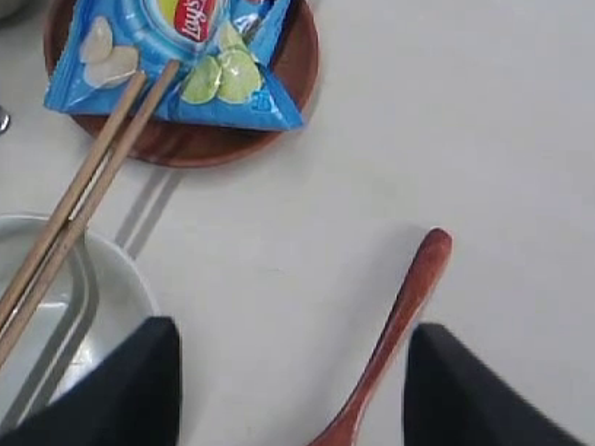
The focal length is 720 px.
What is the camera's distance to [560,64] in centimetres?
43.3

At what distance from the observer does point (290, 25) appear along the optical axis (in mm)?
408

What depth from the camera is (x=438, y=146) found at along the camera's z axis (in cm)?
40.7

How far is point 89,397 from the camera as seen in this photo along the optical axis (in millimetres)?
88

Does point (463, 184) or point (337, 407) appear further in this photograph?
point (463, 184)

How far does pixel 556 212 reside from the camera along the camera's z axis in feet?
1.313

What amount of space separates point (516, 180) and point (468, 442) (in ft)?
1.100

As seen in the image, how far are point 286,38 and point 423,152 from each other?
0.101 meters

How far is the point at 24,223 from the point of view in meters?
0.313

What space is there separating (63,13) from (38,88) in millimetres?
43

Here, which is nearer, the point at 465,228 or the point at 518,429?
the point at 518,429

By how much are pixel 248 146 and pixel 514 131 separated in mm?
155

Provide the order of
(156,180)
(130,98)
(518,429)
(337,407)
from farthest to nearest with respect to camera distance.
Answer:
(156,180) → (337,407) → (130,98) → (518,429)

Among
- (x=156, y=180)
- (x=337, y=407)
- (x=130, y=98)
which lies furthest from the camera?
(x=156, y=180)

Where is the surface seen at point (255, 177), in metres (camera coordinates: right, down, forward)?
(-0.023, -0.025, 0.389)

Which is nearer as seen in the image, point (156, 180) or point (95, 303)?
point (95, 303)

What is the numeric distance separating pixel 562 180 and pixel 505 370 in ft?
0.375

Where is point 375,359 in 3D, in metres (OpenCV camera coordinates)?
(0.038, 0.067, 0.357)

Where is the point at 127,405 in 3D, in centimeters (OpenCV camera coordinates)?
(-2.0, 2.2, 8.7)

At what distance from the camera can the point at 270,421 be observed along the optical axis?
0.348 m

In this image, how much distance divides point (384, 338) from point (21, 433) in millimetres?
292

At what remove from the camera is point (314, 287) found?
372 millimetres

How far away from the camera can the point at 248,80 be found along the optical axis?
1.134 feet
